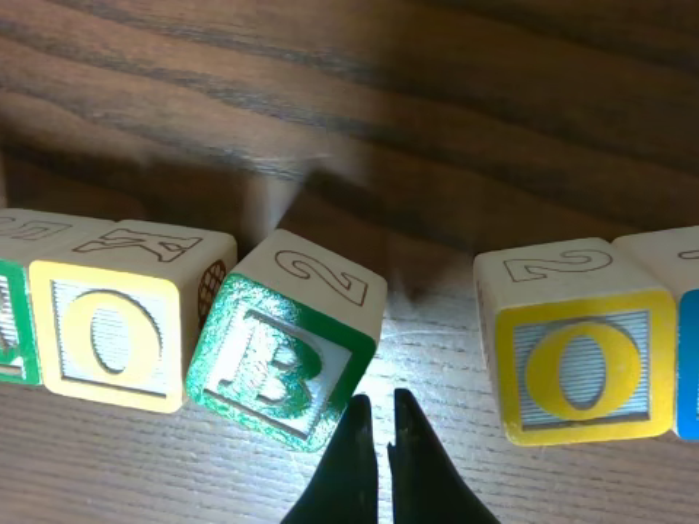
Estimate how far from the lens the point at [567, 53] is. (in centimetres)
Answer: ~9.2 centimetres
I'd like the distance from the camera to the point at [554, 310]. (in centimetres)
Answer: ~7.9 centimetres
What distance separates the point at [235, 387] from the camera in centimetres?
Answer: ~9.1 centimetres
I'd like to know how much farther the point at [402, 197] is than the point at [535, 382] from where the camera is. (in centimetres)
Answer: ~2.3 centimetres
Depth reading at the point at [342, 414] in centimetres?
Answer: ~8.4 centimetres
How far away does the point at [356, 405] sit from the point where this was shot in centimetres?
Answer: ~8.5 centimetres
